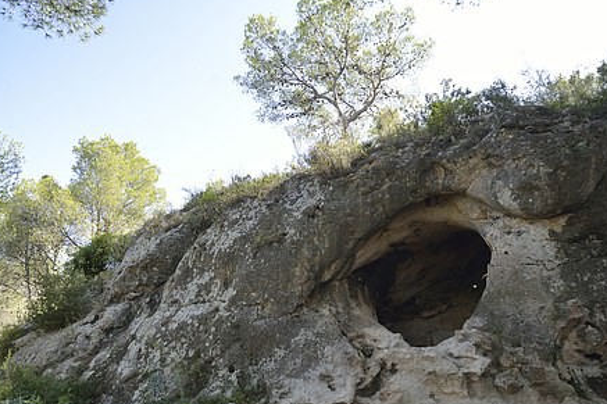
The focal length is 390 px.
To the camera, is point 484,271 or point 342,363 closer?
point 342,363

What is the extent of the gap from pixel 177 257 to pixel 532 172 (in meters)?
6.71

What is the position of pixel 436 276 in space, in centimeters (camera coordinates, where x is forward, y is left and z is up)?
(872, -306, -172)

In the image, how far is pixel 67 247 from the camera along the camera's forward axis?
17.9 meters

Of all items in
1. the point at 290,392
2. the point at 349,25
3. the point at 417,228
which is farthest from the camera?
the point at 349,25

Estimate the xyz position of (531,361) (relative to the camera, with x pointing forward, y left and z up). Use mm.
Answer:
(4799, -2917, -2044)

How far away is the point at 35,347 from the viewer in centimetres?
772

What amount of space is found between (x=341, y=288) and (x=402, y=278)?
2.19m

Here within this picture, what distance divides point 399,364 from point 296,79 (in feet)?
41.7

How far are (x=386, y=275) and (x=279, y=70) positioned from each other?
10.4m

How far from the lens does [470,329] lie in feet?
17.4

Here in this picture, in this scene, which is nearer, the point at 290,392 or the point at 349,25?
the point at 290,392

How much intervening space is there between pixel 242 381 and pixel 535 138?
5806 millimetres

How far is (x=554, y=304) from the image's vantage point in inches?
200

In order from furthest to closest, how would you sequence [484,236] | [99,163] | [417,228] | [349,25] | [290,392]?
[99,163] → [349,25] → [417,228] → [484,236] → [290,392]

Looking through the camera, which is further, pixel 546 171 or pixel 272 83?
pixel 272 83

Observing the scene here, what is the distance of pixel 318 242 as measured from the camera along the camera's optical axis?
21.7 ft

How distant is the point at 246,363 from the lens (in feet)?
19.1

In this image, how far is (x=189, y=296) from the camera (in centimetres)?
702

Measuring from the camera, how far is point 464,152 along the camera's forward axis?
652cm

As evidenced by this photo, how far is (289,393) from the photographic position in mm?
5297

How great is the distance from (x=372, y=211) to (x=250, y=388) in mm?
3428

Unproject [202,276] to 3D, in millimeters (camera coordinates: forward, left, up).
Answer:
(7162, 1881, -1402)
